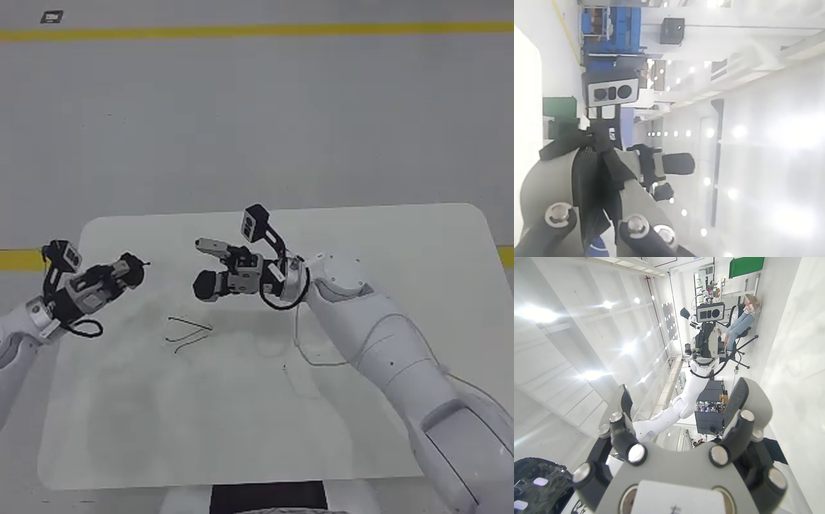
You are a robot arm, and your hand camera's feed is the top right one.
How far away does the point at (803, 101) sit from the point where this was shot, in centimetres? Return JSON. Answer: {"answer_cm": 531.2}
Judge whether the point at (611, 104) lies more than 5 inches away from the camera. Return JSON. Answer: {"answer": true}
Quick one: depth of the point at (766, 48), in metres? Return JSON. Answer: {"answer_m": 5.674}
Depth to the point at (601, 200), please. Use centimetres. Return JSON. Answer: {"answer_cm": 12.1}
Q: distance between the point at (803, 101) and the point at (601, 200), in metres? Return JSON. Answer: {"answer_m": 5.642}
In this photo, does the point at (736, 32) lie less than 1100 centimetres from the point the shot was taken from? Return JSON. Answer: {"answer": true}
